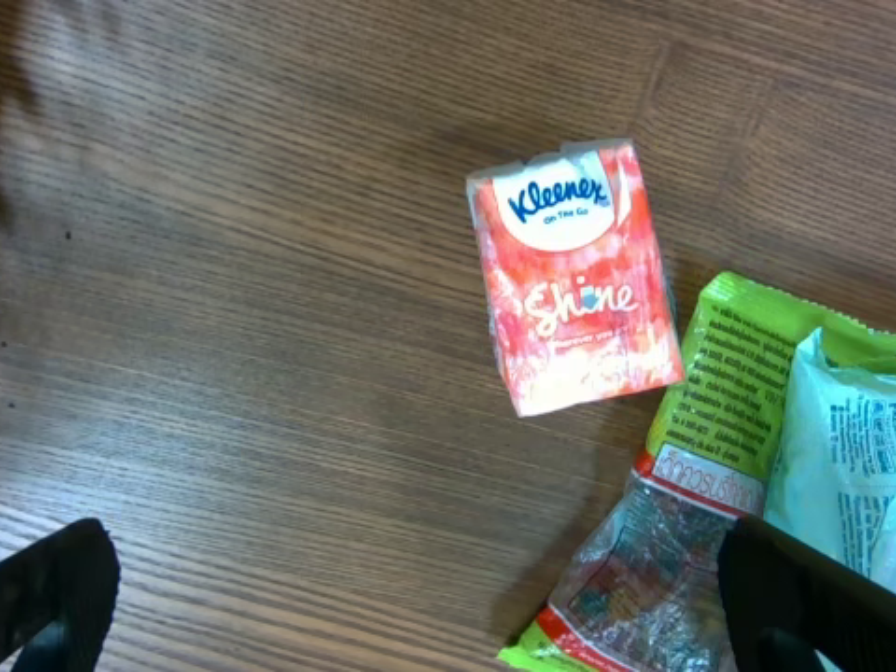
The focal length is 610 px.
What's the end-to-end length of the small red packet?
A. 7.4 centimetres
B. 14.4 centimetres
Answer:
A
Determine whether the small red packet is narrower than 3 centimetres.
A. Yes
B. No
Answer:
B
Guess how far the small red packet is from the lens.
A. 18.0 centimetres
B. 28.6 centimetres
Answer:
A
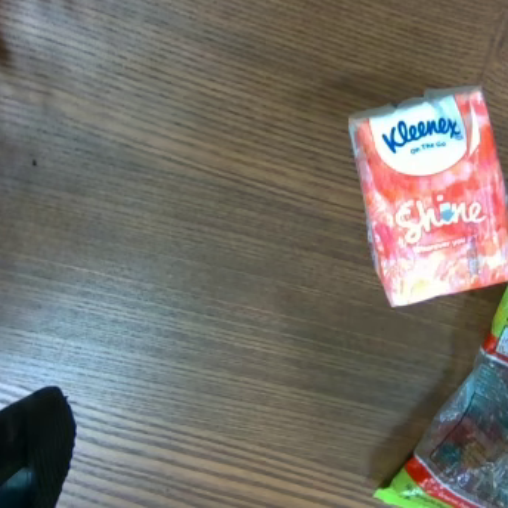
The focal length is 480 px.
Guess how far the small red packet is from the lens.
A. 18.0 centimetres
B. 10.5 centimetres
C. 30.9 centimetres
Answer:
A
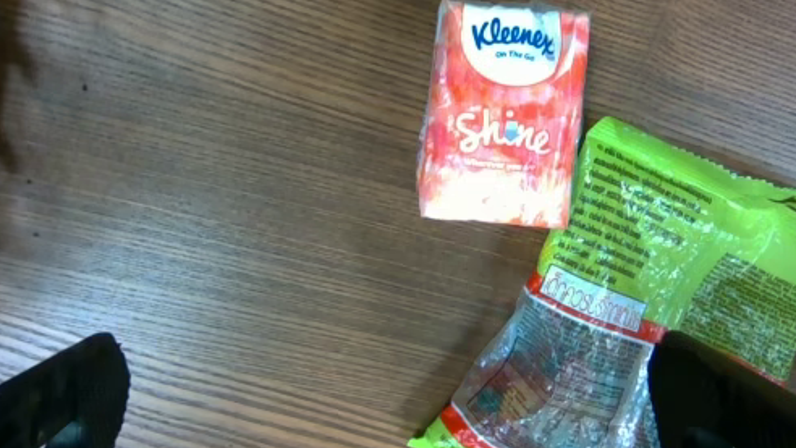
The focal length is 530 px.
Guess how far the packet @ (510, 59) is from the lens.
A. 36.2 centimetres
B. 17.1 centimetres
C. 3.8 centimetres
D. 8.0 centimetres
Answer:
B
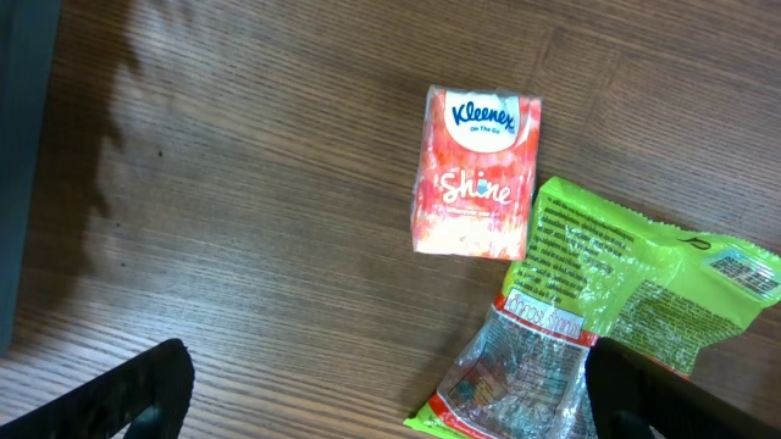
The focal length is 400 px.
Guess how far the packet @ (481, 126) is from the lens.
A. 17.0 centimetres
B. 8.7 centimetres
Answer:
A
